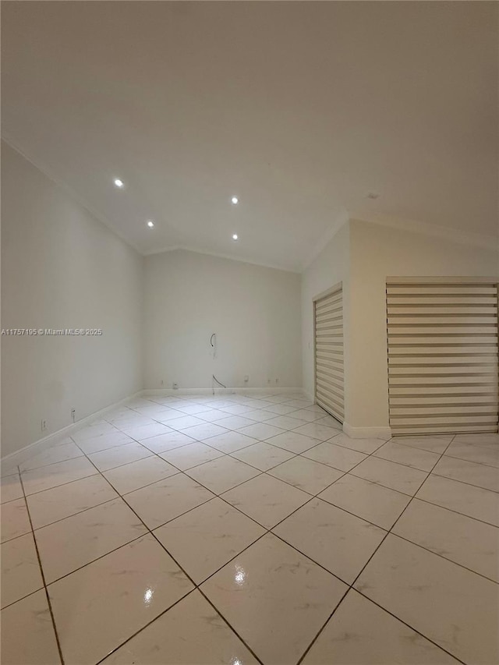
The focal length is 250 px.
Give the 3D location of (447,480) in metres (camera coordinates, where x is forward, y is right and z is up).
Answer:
(2.08, 1.63, -1.22)

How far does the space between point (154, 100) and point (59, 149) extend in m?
1.40

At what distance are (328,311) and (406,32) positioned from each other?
3.04 metres

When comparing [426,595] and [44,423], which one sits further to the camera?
[44,423]

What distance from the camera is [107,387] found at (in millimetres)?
4227

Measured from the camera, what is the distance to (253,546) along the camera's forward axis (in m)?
1.41

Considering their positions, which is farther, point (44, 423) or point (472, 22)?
point (44, 423)

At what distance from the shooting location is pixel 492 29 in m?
1.25

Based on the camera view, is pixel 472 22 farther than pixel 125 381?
No

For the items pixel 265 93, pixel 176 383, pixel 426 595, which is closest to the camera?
pixel 426 595

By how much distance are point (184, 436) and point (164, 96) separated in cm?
334

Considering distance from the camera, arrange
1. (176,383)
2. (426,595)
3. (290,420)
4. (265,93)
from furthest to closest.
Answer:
(176,383), (290,420), (265,93), (426,595)

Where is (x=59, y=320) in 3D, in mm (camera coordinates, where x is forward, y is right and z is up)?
(3109, -2345, 144)

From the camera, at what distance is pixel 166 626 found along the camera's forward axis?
1.00 m

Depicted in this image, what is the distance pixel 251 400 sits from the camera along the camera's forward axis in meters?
5.18

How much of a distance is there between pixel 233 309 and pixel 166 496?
4.34 m

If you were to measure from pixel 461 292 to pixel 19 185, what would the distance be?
16.8 ft

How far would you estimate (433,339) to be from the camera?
3129 mm

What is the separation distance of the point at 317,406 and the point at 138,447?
305 centimetres

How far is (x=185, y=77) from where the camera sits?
5.74ft

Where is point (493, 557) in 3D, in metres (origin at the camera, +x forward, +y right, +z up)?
(1.33, 1.29, -1.19)

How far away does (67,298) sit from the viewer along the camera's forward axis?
3254 millimetres

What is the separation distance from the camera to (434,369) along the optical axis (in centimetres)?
312
